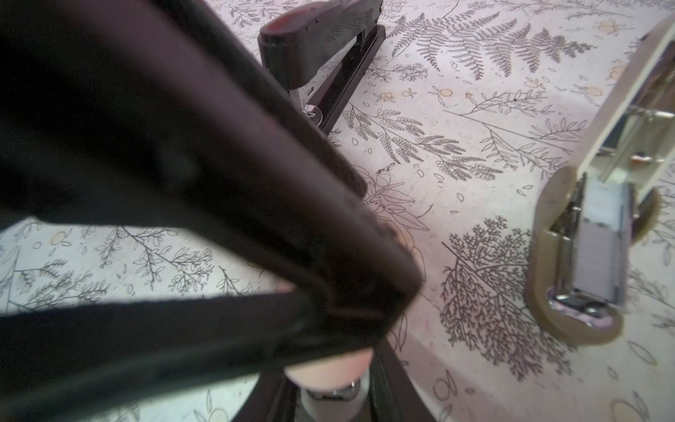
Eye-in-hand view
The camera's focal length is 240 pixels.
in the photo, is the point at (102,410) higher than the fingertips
No
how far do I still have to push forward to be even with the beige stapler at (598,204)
2.1 centimetres
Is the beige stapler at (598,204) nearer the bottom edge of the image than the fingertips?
No
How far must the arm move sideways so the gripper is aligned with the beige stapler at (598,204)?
Right: 10.6 centimetres
